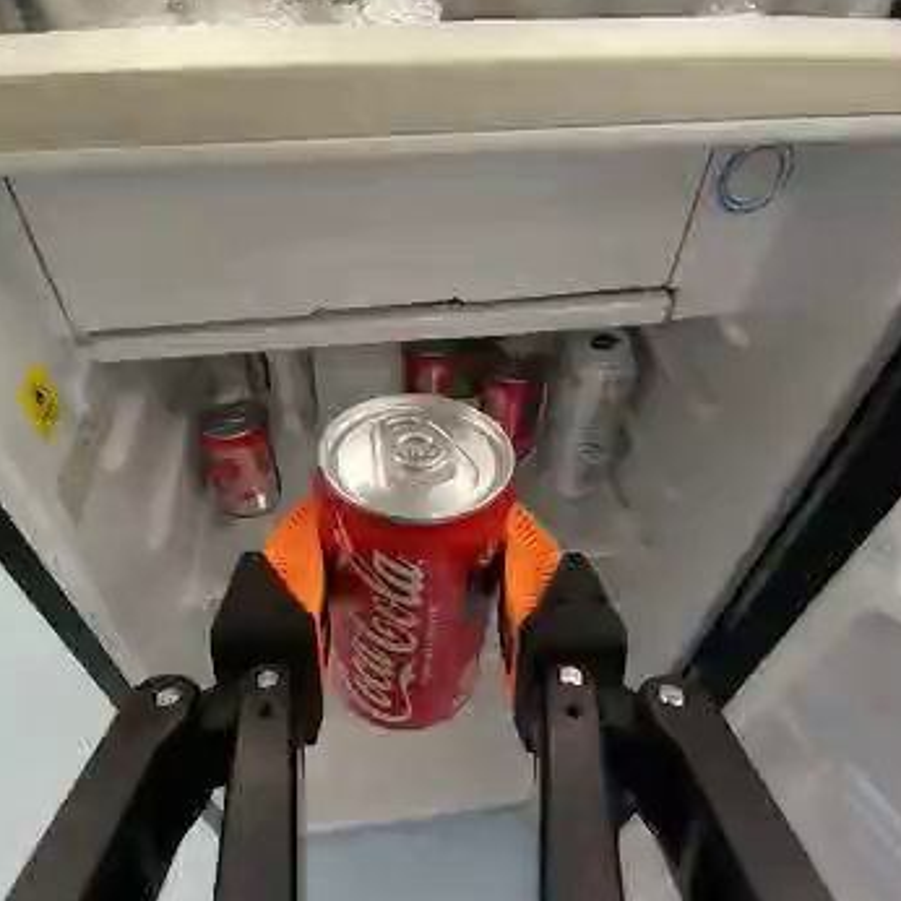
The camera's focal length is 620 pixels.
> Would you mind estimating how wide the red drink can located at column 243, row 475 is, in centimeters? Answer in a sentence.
A grasp on the red drink can located at column 243, row 475 requires a jaw opening of about 5.3 centimeters.
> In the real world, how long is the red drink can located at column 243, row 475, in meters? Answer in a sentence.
The longest visible dimension of the red drink can located at column 243, row 475 is 0.100 meters.
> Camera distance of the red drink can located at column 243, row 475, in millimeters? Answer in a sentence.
The distance between the lens and the red drink can located at column 243, row 475 is 517 millimeters.
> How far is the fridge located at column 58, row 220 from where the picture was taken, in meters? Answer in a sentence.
In this image, the depth of the fridge located at column 58, row 220 is roughly 0.282 meters.
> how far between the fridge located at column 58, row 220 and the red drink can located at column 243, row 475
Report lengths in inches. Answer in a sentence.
Taking depth into account, the fridge located at column 58, row 220 and the red drink can located at column 243, row 475 are 10.7 inches apart.
